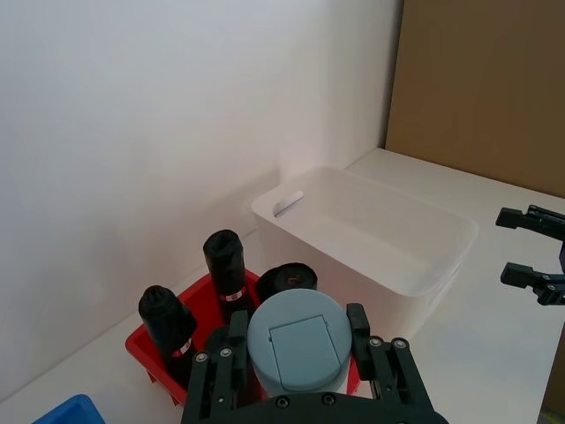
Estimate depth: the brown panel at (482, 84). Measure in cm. 74.1 cm
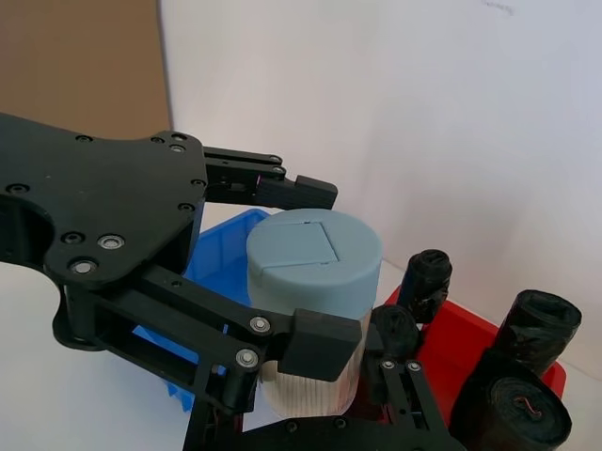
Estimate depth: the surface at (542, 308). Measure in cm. 29.0 cm
